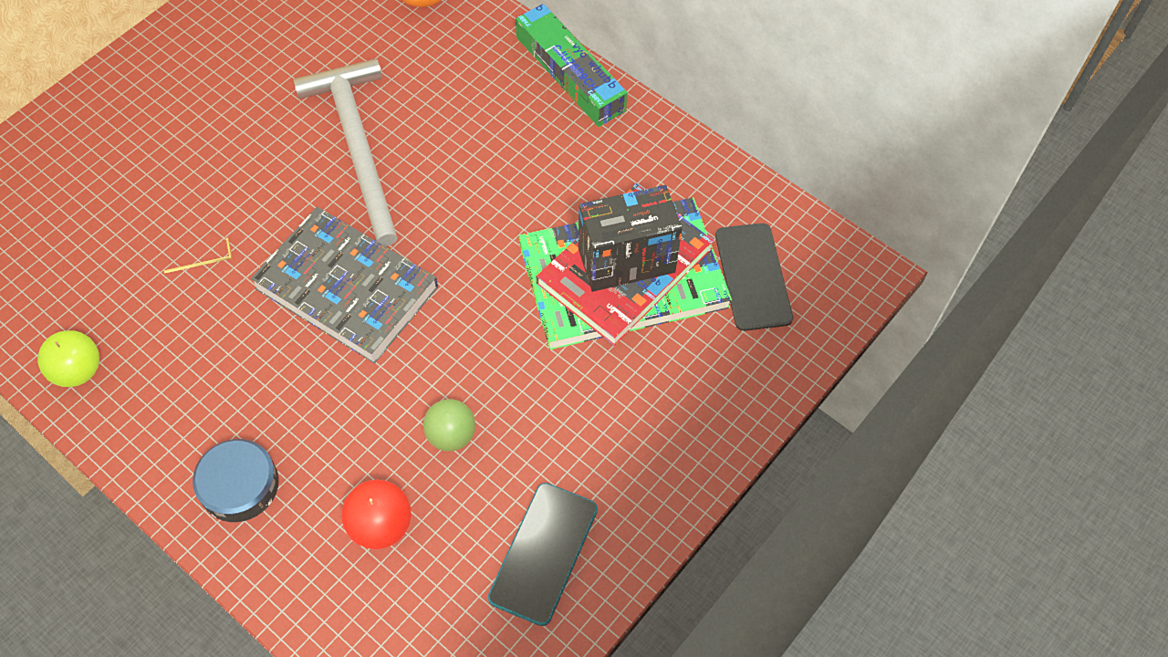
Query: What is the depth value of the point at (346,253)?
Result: I'd estimate 1.42 meters.
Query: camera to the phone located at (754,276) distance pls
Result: 1.43 meters from the camera.
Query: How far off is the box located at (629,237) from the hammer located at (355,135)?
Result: Roughly 0.41 meters.
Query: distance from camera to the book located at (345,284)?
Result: It's roughly 1.40 meters from the lens.
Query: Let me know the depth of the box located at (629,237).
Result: Approximately 1.31 meters.
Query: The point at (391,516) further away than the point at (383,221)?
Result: no
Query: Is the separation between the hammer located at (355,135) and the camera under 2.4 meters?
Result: yes
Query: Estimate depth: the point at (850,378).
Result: 2.14 meters.
